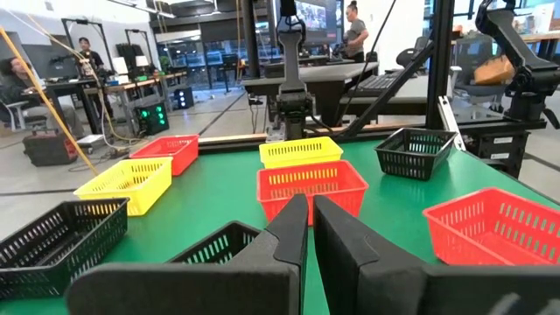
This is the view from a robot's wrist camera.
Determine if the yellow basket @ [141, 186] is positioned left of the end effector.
Yes.
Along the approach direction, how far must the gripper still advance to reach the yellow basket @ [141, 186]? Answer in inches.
12.9 in.
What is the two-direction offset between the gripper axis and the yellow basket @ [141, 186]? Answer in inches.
9.7 in to the left, 5.7 in down.
